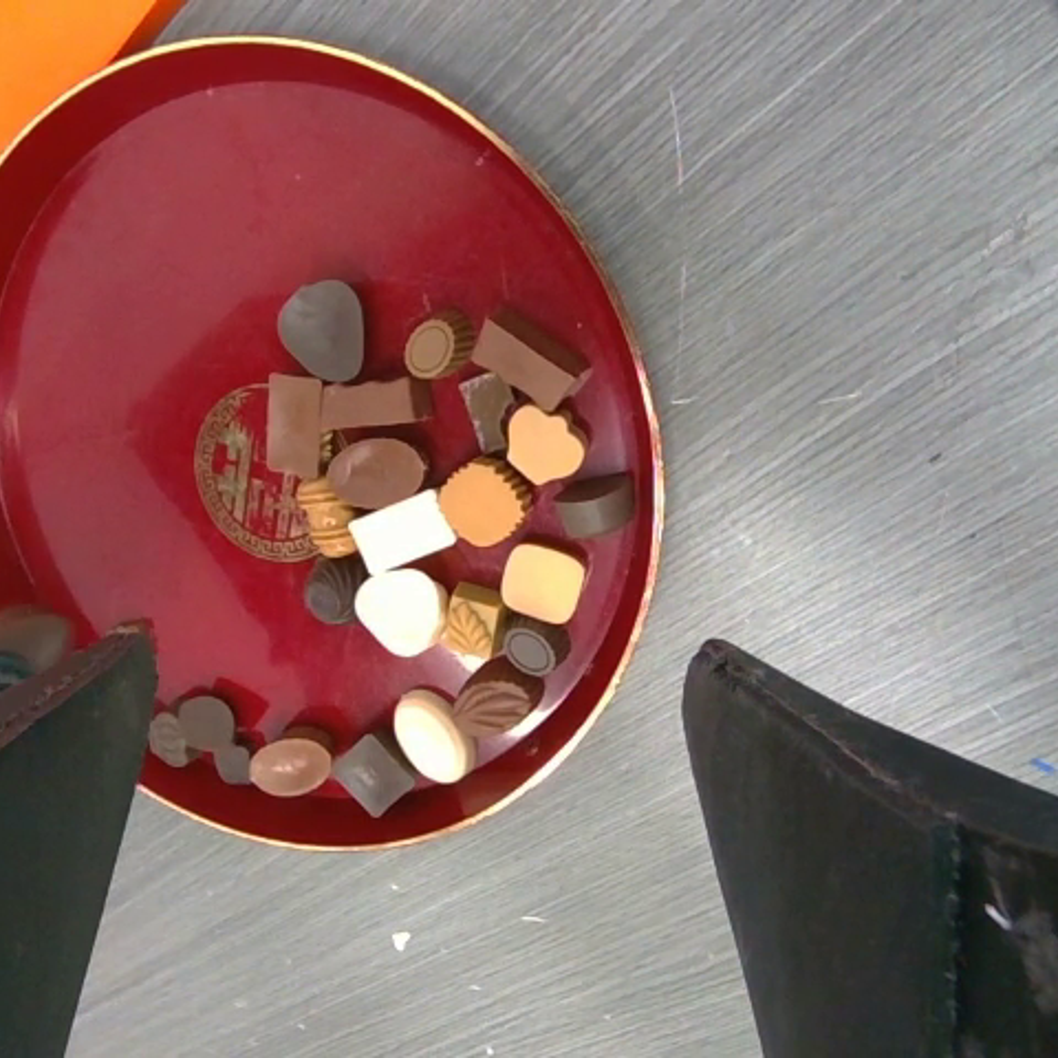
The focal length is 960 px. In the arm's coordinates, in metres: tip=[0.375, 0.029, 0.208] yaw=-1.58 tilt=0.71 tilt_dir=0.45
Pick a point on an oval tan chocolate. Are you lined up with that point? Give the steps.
Oval tan chocolate: at (380, 468)
Where the gripper would land if it went straight down: (621, 466)
Gap right in the picture ≈ -0.082 m
Gap up in the picture ≈ -0.004 m
Picture right, in the arm's axes = (cos(yaw), sin(yaw)) = (cos(-1.58), sin(-1.58)) = (-0.009, -1.000)
Picture up, in the arm's axes = (-sin(yaw), cos(yaw)) = (1.000, -0.009)
Move = gap right × picture right + gap up × picture up = -0.082 × (-0.009, -1.000) + (-0.004) × (1.000, -0.009) = (-0.003, 0.082) m
Target = tip + move = (0.375, 0.029) + (-0.003, 0.082) = (0.372, 0.111) m
Length of the move = √((-0.003)² + 0.082²) = 0.082 m
Lined up (within 0.02 m)? 0.082 ≥ 0.02, so no
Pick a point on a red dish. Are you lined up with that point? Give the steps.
Red dish: at (250, 166)
Where the gripper would land if it went straight down: (621, 466)
Gap right in the picture ≈ -0.137 m
Gap up in the picture ≈ 0.101 m
Picture right, in the arm's axes = (cos(yaw), sin(yaw)) = (cos(-1.58), sin(-1.58)) = (-0.009, -1.000)
Picture up, in the arm's axes = (-sin(yaw), cos(yaw)) = (1.000, -0.009)
Move = gap right × picture right + gap up × picture up = -0.137 × (-0.009, -1.000) + 0.101 × (1.000, -0.009) = (0.102, 0.136) m
Target = tip + move = (0.375, 0.029) + (0.102, 0.136) = (0.477, 0.165) m
Length of the move = √(0.102² + 0.136²) = 0.170 m
Lined up (within 0.02 m)? 0.170 ≥ 0.02, so no
